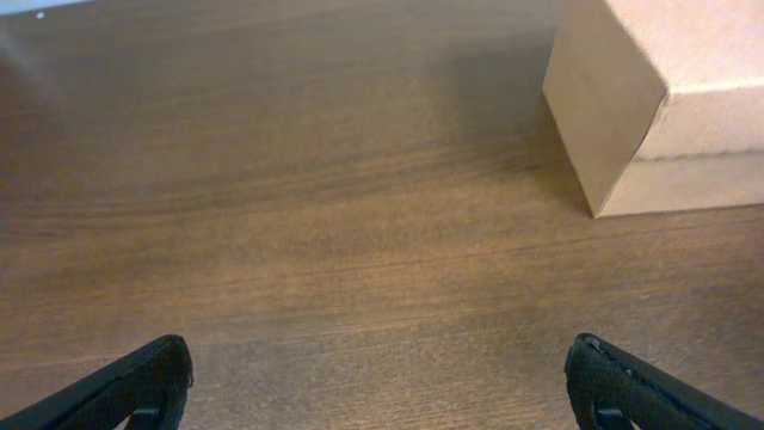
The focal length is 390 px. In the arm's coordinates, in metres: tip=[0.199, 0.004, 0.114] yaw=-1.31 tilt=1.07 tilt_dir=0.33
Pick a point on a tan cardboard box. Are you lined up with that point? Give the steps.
Tan cardboard box: pixel (653, 85)
Spot straight below the gripper: (411, 422)
Error right in the picture: about 0.120 m
Error up in the picture: about 0.123 m
Picture right, in the arm's axes = (cos(yaw), sin(yaw)) = (cos(-1.31), sin(-1.31)) = (0.258, -0.966)
Picture up, in the arm's axes = (-sin(yaw), cos(yaw)) = (0.966, 0.258)
Move = error right * picture right + error up * picture up = 0.120 * (0.258, -0.966) + 0.123 * (0.966, 0.258) = (0.150, -0.084) m
New position = tip + move = (0.199, 0.004) + (0.150, -0.084) = (0.349, -0.080) m
Distance to move = sqrt(0.150^2 + (-0.084)^2) = 0.172 m
Lined up (within 0.02 m)? 0.172 >= 0.02, so no
